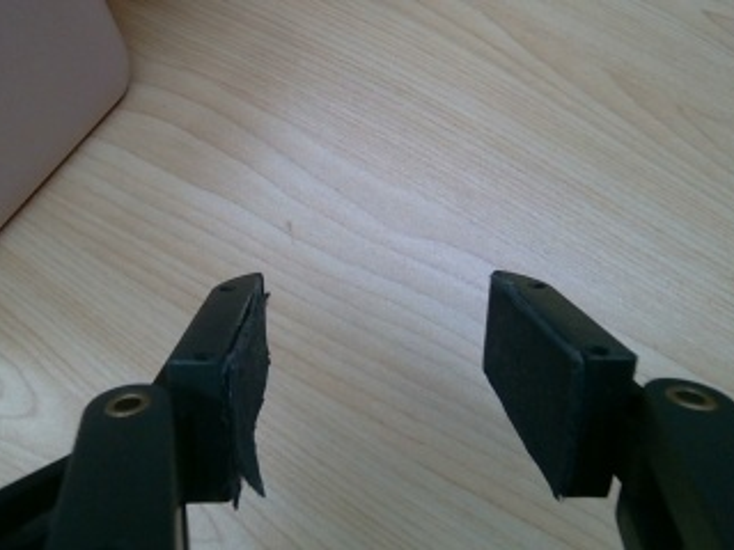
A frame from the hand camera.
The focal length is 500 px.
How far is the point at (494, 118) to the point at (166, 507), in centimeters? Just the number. 19.7
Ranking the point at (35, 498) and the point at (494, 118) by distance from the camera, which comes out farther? point at (494, 118)
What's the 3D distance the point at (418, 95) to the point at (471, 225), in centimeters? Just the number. 6.2
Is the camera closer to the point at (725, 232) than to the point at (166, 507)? no
